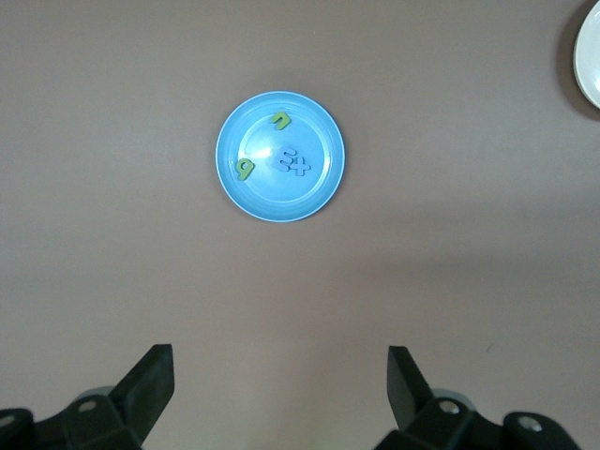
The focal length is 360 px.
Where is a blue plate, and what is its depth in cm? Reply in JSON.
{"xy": [279, 144], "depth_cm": 57.5}
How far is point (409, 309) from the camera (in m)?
0.618
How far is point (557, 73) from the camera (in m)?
0.562
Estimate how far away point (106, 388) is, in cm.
64.2
